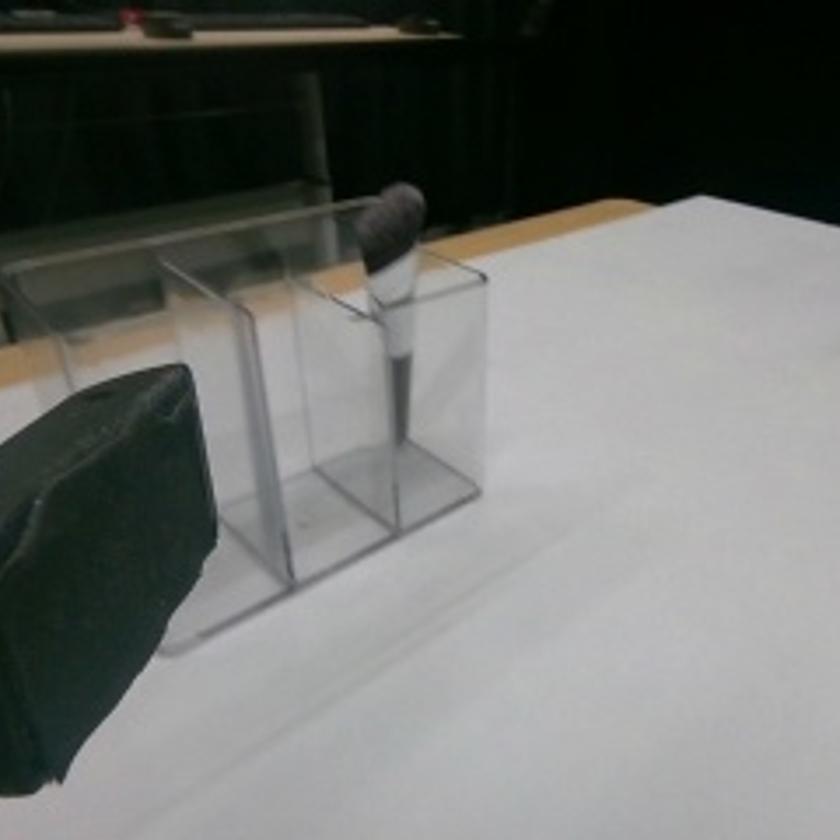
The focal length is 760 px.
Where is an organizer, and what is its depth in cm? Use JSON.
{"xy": [232, 299], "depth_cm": 19.0}
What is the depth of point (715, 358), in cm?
40.9
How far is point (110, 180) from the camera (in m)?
1.79
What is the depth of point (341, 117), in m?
2.30
